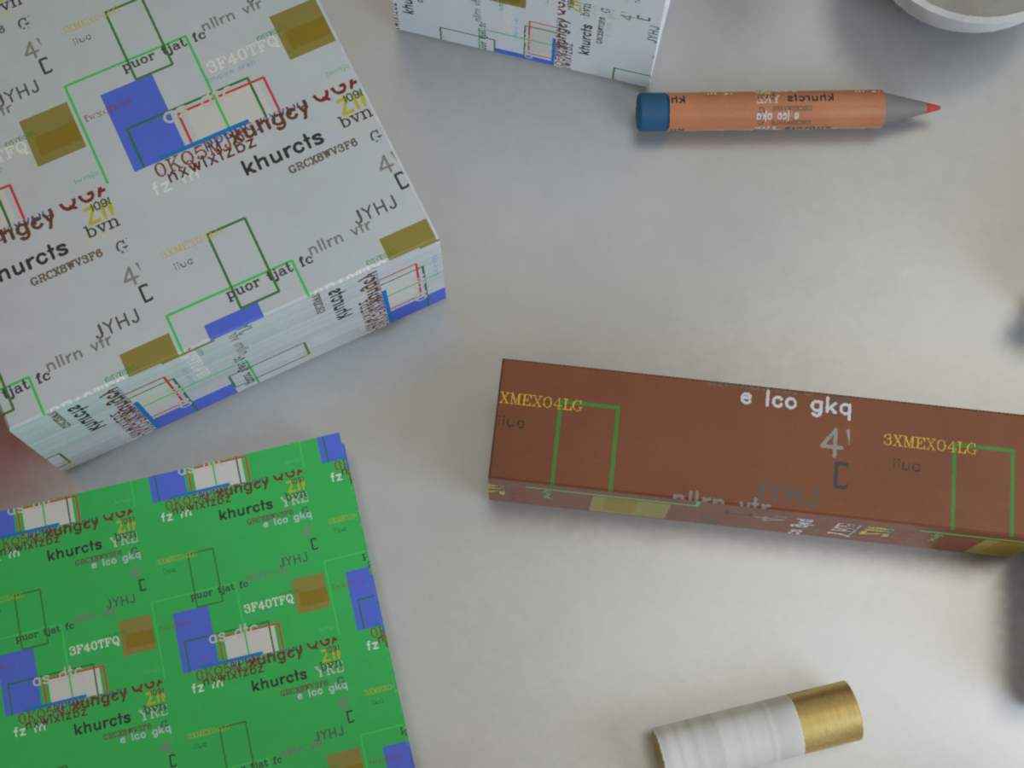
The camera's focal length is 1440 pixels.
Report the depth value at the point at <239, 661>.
It's about 0.499 m away.
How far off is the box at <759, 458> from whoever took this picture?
Estimated at 0.499 m.
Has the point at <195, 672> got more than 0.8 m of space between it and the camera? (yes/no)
No.
